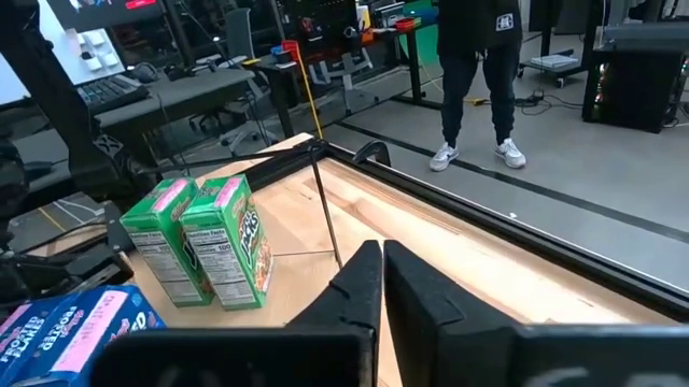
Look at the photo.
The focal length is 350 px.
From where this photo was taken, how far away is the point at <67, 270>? approximately 30.1 centimeters
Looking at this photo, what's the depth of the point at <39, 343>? approximately 20.3 centimeters
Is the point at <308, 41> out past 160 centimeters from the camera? yes
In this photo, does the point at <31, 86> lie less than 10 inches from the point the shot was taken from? no
